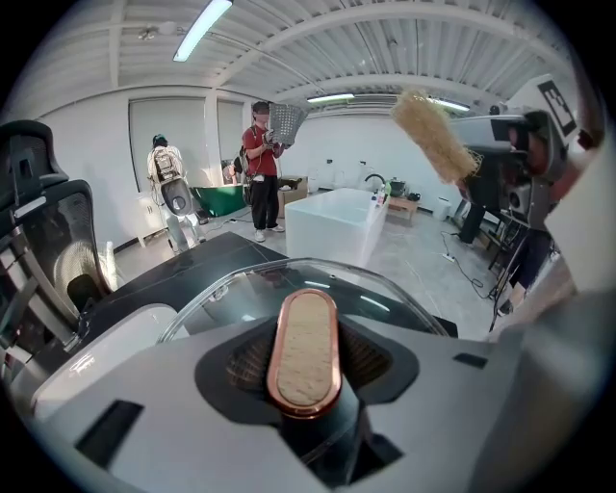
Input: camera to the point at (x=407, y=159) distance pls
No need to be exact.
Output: roughly 3.1 m
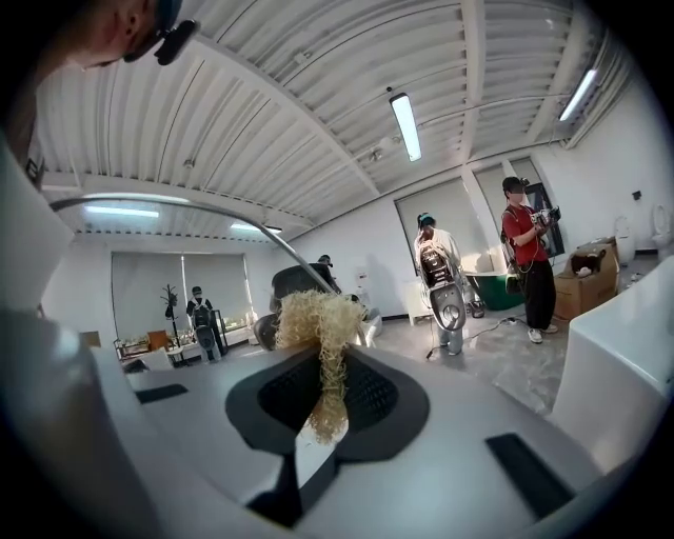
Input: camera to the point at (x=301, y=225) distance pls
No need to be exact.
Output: roughly 3.9 m
